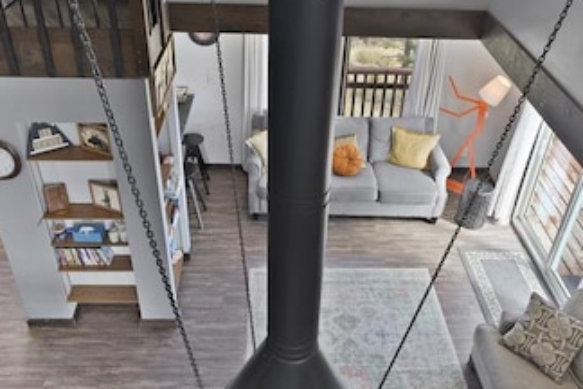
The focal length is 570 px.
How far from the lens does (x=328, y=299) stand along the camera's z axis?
5432 millimetres

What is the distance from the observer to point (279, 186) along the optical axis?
141cm

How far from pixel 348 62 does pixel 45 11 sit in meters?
3.62

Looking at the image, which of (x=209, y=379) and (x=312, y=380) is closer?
(x=312, y=380)

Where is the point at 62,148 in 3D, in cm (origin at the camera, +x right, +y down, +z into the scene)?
(-169, -34, 418)

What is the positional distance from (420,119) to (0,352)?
4873 millimetres

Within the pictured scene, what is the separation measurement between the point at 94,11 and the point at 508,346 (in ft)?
12.6

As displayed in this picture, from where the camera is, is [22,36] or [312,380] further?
[22,36]

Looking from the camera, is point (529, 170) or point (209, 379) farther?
point (529, 170)

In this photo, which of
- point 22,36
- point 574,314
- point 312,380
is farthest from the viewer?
point 574,314

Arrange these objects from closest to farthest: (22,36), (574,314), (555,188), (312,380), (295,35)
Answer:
(295,35), (312,380), (22,36), (574,314), (555,188)

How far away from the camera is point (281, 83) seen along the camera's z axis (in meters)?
1.28

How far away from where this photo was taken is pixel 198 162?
650cm

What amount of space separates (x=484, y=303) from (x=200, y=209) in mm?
3120

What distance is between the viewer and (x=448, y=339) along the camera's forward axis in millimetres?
5063

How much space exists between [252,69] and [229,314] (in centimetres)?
275

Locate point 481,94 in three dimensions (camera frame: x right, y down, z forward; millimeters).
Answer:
(2010, -1061, 6085)

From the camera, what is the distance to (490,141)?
22.9 feet

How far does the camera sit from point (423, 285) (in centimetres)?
567

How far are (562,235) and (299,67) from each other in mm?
5019

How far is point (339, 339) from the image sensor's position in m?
5.05

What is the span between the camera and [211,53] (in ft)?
20.7

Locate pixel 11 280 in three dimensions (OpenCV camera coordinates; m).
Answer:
(-2.66, 0.81, 5.41)
